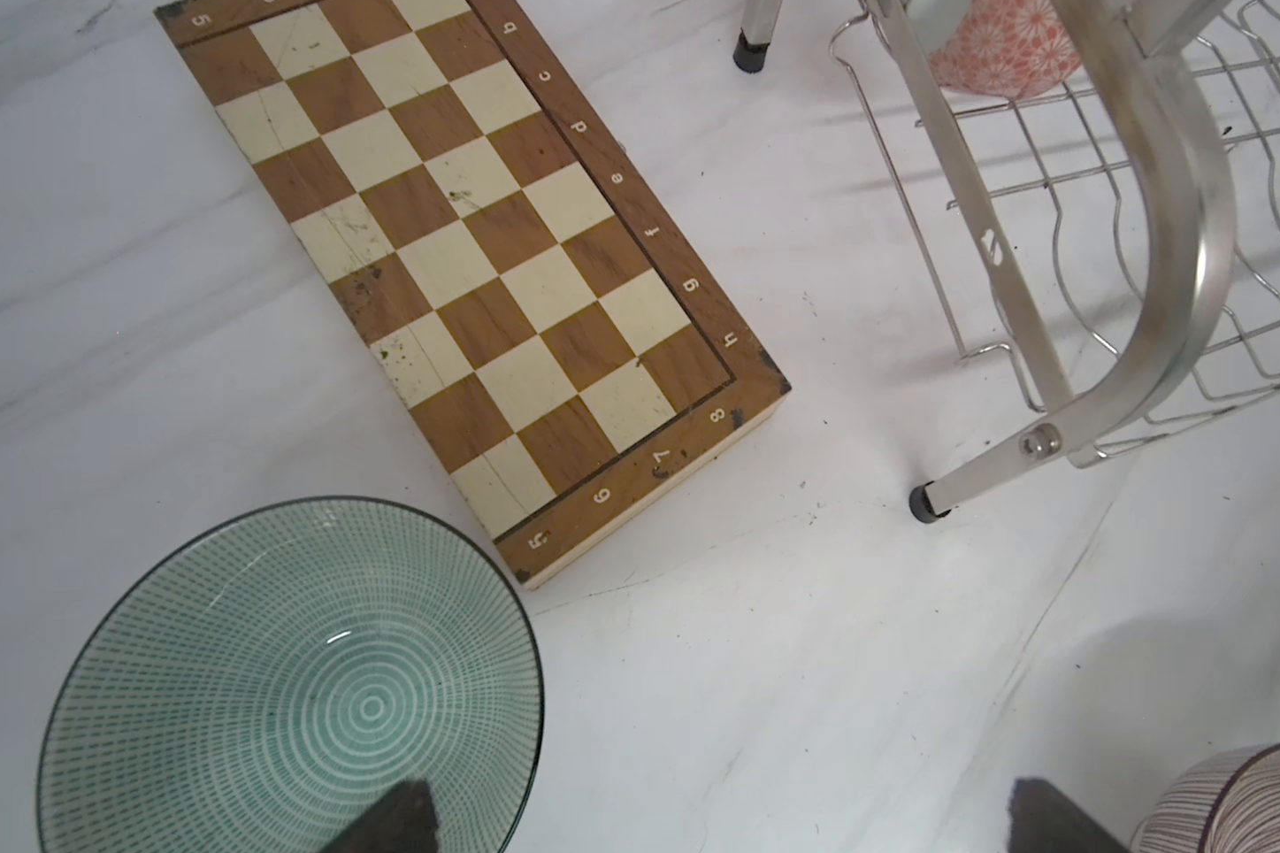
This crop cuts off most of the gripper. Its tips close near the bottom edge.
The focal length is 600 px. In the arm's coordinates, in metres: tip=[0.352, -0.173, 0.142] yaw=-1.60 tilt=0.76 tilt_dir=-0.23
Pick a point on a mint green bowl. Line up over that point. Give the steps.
Mint green bowl: at (316, 657)
Spot straight below the gripper: (652, 731)
Error right in the image ≈ -0.109 m
Error up in the image ≈ 0.025 m
Image right, in the arm's axes = (cos(yaw), sin(yaw)) = (cos(-1.60), sin(-1.60)) = (-0.029, -1.000)
Image up, in the arm's axes = (-sin(yaw), cos(yaw)) = (1.000, -0.029)
Move = error right * image right + error up * image up = -0.109 * (-0.029, -1.000) + 0.025 * (1.000, -0.029) = (0.028, 0.108) m
New position = tip + move = (0.352, -0.173) + (0.028, 0.108) = (0.380, -0.065) m
Length of the move = sqrt(0.028^2 + 0.108^2) = 0.112 m
Lined up before moving (within 0.02 m)? 0.112 >= 0.02, so no
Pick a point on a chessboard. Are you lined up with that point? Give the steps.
Chessboard: at (570, 355)
Spot straight below the gripper: (652, 731)
Error right in the image ≈ -0.036 m
Error up in the image ≈ 0.123 m
Image right, in the arm's axes = (cos(yaw), sin(yaw)) = (cos(-1.60), sin(-1.60)) = (-0.029, -1.000)
Image up, in the arm's axes = (-sin(yaw), cos(yaw)) = (1.000, -0.029)
Move = error right * image right + error up * image up = -0.036 * (-0.029, -1.000) + 0.123 * (1.000, -0.029) = (0.124, 0.032) m
New position = tip + move = (0.352, -0.173) + (0.124, 0.032) = (0.476, -0.141) m
Length of the move = sqrt(0.124^2 + 0.032^2) = 0.128 m
Lined up (within 0.02 m)? 0.128 >= 0.02, so no
